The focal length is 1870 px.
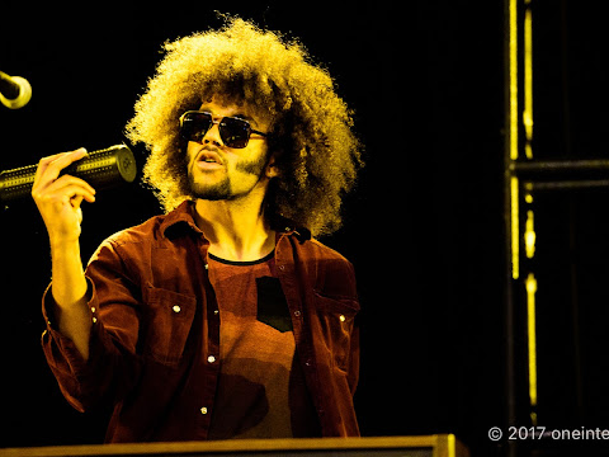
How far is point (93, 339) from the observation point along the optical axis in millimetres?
5043

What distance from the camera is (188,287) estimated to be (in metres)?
5.94

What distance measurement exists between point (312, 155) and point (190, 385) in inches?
80.4

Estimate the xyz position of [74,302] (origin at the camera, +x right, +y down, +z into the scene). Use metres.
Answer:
(-0.60, 0.19, 4.89)

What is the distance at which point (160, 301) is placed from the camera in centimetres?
587

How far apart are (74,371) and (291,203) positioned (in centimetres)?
239

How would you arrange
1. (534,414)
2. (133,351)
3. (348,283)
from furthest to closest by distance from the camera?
(348,283), (133,351), (534,414)

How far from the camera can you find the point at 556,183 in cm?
460

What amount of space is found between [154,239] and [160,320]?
0.49m

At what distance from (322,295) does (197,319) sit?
0.64m

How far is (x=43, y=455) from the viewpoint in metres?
3.24

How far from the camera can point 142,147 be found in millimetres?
7586

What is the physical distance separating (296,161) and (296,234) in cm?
75

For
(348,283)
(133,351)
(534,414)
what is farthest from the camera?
(348,283)

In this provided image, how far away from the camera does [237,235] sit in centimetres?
646

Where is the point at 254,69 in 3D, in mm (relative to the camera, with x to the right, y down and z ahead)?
(-191, -605, 7118)

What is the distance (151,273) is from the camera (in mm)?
5987

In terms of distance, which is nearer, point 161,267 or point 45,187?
point 45,187

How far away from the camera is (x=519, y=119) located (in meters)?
4.71

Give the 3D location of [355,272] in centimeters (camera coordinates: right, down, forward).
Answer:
(19, 16, 680)

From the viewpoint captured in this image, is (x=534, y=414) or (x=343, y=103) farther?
(x=343, y=103)

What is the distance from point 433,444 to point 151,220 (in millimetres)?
3363

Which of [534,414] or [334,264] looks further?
[334,264]
